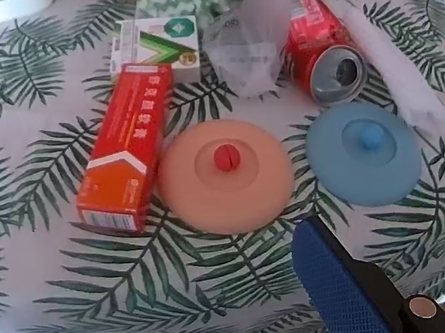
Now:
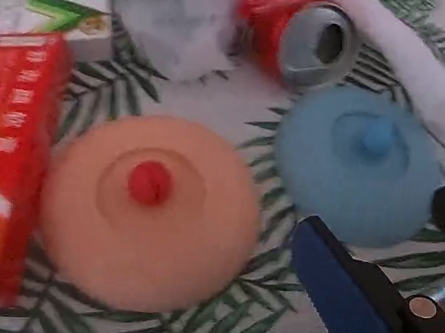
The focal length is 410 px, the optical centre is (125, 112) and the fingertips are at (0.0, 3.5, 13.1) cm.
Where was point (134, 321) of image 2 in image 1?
[216, 239]
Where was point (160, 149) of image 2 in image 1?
[233, 139]
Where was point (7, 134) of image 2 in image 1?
[140, 127]
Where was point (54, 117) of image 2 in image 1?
[164, 119]
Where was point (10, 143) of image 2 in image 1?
[142, 132]
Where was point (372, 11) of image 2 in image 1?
[378, 50]
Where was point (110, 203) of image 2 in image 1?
[202, 170]
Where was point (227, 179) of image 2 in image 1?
[273, 160]
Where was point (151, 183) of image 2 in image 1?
[228, 158]
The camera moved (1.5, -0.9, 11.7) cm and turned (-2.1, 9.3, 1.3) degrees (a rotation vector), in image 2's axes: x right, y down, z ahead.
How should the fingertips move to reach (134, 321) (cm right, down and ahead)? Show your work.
Match in image 1: (216, 239)
Lens distortion: too large to triangulate
Depth by eye ≈ 14.4 cm
Right of the camera ≈ 0.4 cm
Down from the camera ≈ 8.1 cm
Offset = (right, down, depth) − fingertips = (0.4, 8.1, 14.4) − (0.0, 3.5, 13.1) = (0.4, 4.6, 1.3) cm
If I closed now, would that point be between the fingertips? no
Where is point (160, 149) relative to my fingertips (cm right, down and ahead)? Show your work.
Match in image 1: (233, 139)
Lens distortion: small
Corrected for the turn = (233, 139) rotated by (2.1, -9.3, -1.3) degrees = (164, 122)
Shift in y = 122 − 149 = -27 px
Pixels from centre = 122 − 112 = 10 px
Depth = (focal length × move down − pixels from centre × move ahead) ÷ shift = (410 × (-0.9) − 10 × 11.7) ÷ (-27) = (-369 − 117) ÷ (-27) = -486 ÷ (-27) = 18.0 cm
Right of the camera = (x − centre x) × depth ÷ focal length = (160 − 125) × 18.0 ÷ 410 = 1.5 cm
Down from the camera = (y − centre y) × depth ÷ focal length = (149 − 112) × 18.0 ÷ 410 = 1.6 cm
Offset = (right, down, depth) − fingertips = (1.5, 1.6, 18.0) − (0.0, 3.5, 13.1) = (1.5, -1.9, 4.9) cm
If I closed now, would that point be between the fingertips? no
